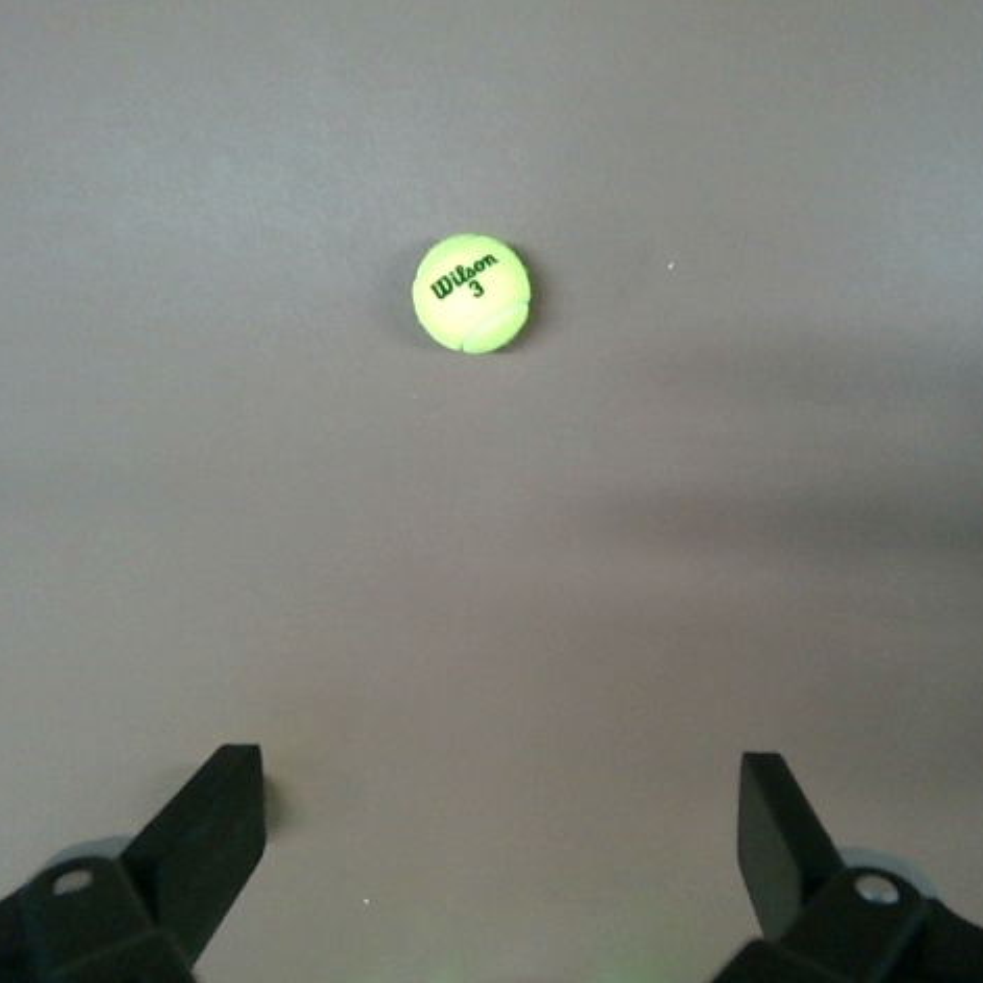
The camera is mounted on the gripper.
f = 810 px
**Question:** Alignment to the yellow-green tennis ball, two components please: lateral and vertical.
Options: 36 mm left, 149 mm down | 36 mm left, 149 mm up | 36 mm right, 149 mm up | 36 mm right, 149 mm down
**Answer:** 36 mm left, 149 mm up

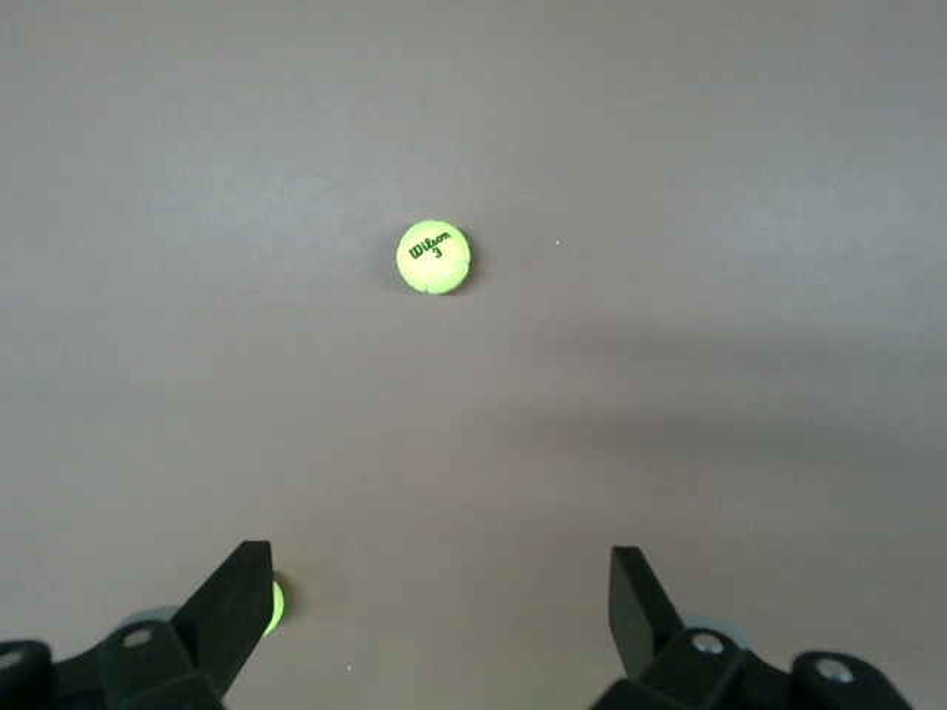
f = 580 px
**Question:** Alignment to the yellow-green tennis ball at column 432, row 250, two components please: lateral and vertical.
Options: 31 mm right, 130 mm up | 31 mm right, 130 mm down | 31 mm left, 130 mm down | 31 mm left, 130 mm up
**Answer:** 31 mm left, 130 mm up

